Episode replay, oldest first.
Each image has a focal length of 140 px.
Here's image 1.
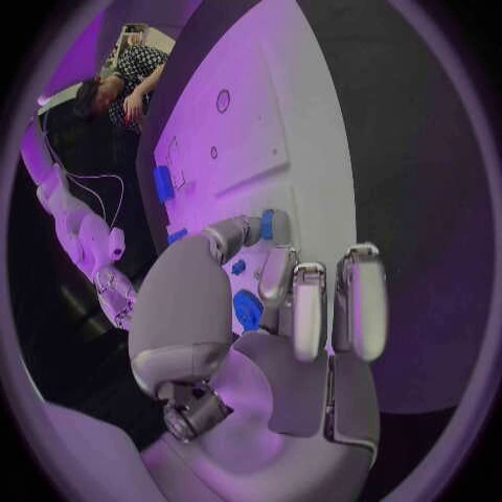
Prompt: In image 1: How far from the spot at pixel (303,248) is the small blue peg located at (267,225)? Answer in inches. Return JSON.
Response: {"result_in": 1.6}

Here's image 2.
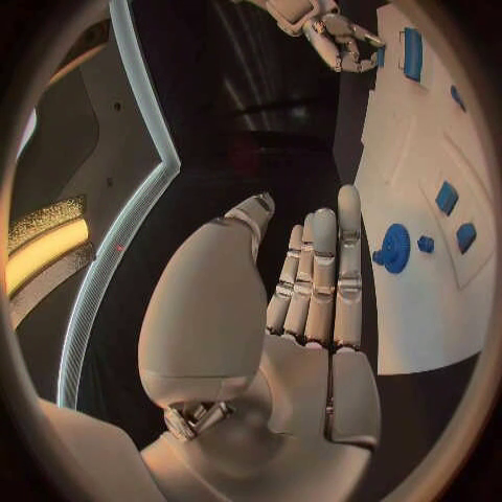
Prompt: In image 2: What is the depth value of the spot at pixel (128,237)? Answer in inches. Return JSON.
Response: {"result_in": 40.5}

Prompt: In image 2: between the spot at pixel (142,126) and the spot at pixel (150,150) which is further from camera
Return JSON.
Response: {"result": "spot at pixel (150,150)"}

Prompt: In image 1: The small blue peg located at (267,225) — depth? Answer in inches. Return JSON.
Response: {"result_in": 4.8}

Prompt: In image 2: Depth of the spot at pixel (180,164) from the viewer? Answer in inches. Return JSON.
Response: {"result_in": 57.0}

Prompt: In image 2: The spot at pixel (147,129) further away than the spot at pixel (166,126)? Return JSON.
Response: {"result": false}

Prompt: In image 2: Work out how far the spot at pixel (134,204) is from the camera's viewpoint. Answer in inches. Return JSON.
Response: {"result_in": 42.7}

